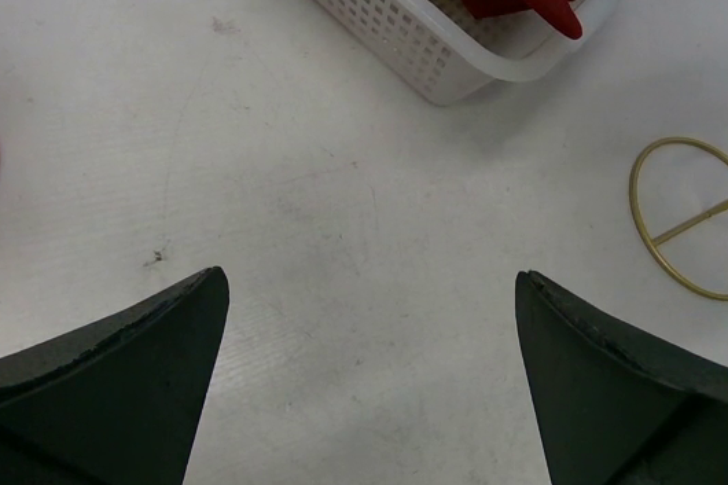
Operator: Any basket in view?
Robot: Yes.
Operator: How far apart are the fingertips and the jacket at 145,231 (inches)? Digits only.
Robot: Not in view.
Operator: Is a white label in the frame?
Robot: No.
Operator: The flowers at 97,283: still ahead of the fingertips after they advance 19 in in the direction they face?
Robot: Not visible.
